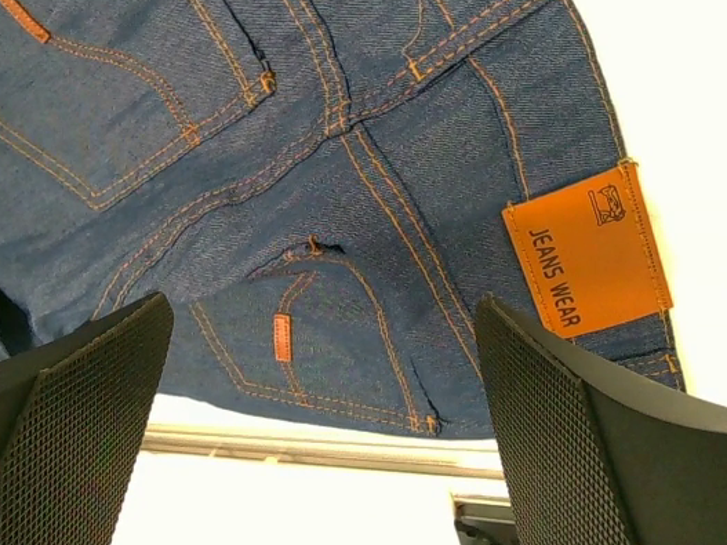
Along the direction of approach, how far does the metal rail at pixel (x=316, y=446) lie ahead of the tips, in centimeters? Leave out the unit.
3.9
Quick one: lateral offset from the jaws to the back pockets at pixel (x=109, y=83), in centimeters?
left by 11.7
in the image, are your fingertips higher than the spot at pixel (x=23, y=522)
yes
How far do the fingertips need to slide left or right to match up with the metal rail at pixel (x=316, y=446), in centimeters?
left by 1.2
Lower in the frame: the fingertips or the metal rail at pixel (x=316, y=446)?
the metal rail at pixel (x=316, y=446)
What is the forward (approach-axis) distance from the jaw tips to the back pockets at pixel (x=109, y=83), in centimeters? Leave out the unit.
15.8
